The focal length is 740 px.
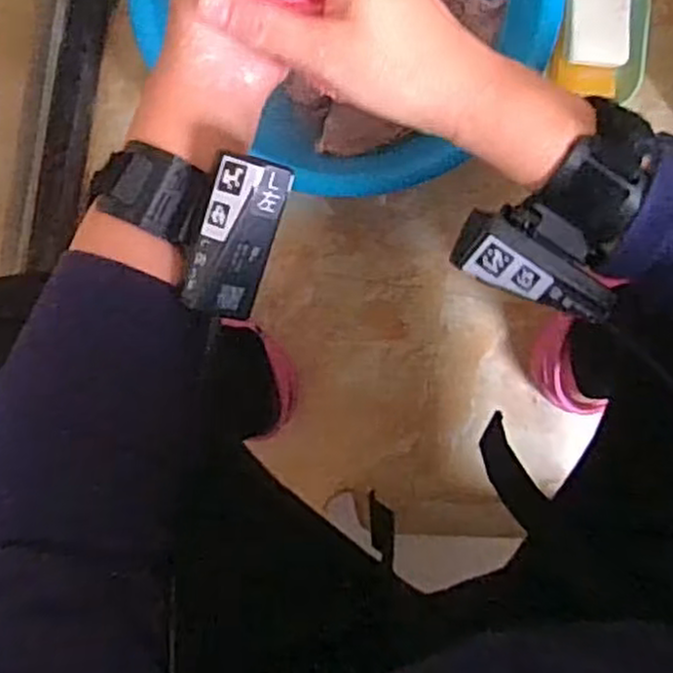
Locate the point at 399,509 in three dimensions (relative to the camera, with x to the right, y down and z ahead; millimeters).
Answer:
(68, 168, 851)

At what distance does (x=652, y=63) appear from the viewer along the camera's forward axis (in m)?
0.731

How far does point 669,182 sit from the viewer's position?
0.924 ft

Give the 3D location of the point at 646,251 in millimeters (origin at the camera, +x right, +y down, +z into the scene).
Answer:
(123, -37, 293)

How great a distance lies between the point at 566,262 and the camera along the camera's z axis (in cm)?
32.1

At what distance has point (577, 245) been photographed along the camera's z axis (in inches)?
12.53

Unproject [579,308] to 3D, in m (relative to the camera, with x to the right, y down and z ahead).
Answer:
(0.106, -0.016, 0.327)

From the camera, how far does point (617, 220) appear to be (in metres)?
0.292

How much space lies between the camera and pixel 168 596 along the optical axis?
1.065 feet

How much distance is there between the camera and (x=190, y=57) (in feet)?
1.058

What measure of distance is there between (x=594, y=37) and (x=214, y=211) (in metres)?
0.531

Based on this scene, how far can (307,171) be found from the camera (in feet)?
2.290

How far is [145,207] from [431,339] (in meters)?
0.531

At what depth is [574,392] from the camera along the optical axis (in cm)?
74.9
